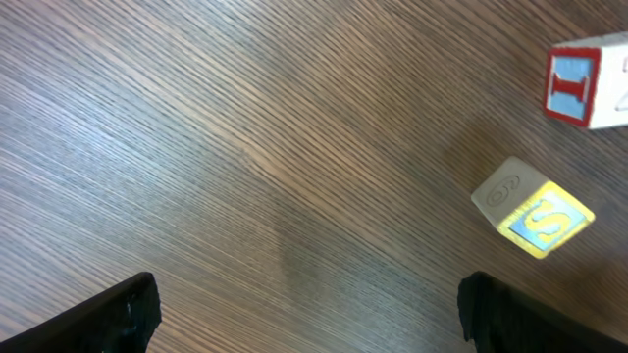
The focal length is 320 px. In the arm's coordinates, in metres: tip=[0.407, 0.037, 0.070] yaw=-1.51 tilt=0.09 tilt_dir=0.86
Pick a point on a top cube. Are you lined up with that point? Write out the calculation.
Top cube: at (585, 101)
Going straight down, the gripper lands at: (323, 182)
Offset right in the image ≈ 0.099 m
Offset up in the image ≈ 0.049 m
Image right, in the arm's axes = (cos(yaw), sin(yaw)) = (cos(-1.51), sin(-1.51)) = (0.061, -0.998)
Image up, in the arm's axes = (-sin(yaw), cos(yaw)) = (0.998, 0.061)
Move = offset right * image right + offset up * image up = 0.099 * (0.061, -0.998) + 0.049 * (0.998, 0.061) = (0.055, -0.096) m
New position = tip + move = (0.407, 0.037) + (0.055, -0.096) = (0.462, -0.059) m
Length of the move = sqrt(0.055^2 + (-0.096)^2) = 0.111 m
Lined up (within 0.02 m)? 0.111 >= 0.02, so no
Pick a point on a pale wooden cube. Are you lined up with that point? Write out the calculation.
Pale wooden cube: at (535, 214)
Going straight down, the gripper lands at: (323, 182)
Offset right in the image ≈ 0.091 m
Offset up in the image ≈ 0.002 m
Image right, in the arm's axes = (cos(yaw), sin(yaw)) = (cos(-1.51), sin(-1.51)) = (0.061, -0.998)
Image up, in the arm's axes = (-sin(yaw), cos(yaw)) = (0.998, 0.061)
Move = offset right * image right + offset up * image up = 0.091 * (0.061, -0.998) + 0.002 * (0.998, 0.061) = (0.008, -0.091) m
New position = tip + move = (0.407, 0.037) + (0.008, -0.091) = (0.415, -0.054) m
Length of the move = sqrt(0.008^2 + (-0.091)^2) = 0.091 m
Lined up (within 0.02 m)? 0.091 >= 0.02, so no
